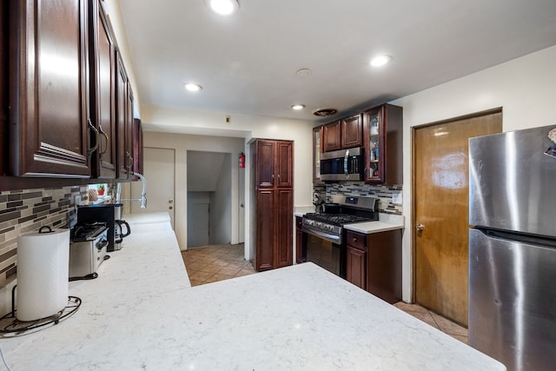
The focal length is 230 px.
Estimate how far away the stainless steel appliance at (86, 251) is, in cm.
121.2
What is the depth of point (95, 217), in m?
1.597
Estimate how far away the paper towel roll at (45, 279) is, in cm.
81.0
